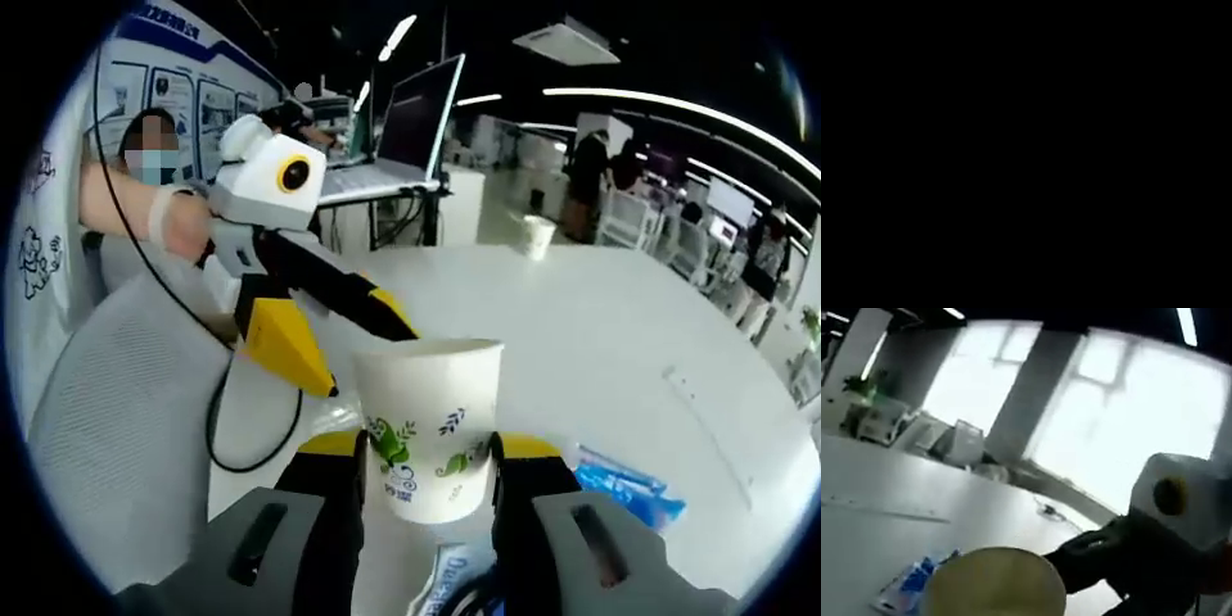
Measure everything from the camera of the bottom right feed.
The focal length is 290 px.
* **estimated depth of the point at <839, 432>:** 268cm
* **closer one (the point at <963, 375>, the point at <1087, 506>):** the point at <1087, 506>
* **the point at <990, 418> distance from lens:** 357cm
* **sensor-to-point at <1094, 603> distance:** 55cm
* **the point at <871, 464> observed depth:** 72cm
